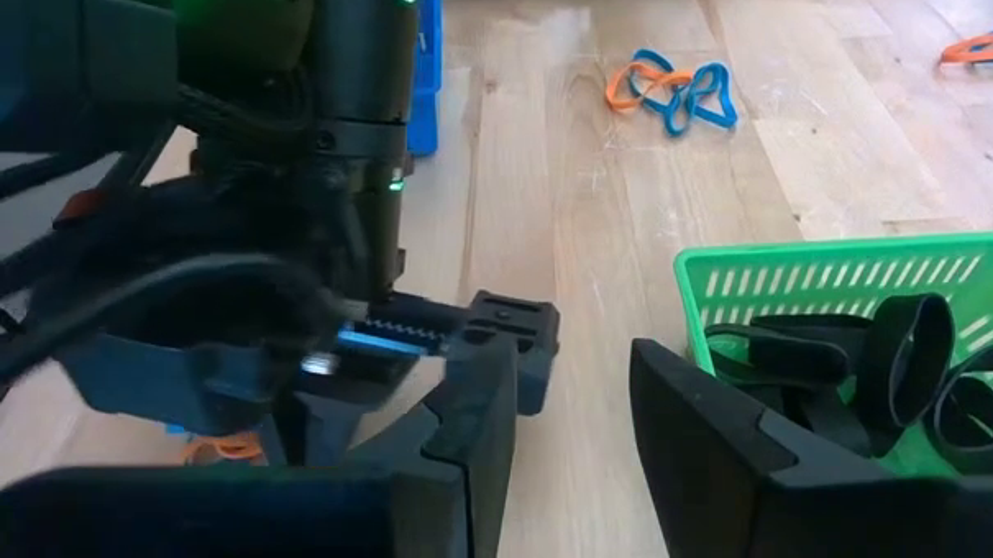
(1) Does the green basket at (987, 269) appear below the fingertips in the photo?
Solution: No.
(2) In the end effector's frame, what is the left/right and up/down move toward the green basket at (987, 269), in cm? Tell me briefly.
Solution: You'd move 18.5 cm to the right and 2.5 cm down.
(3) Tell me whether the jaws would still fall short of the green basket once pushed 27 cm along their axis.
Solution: no
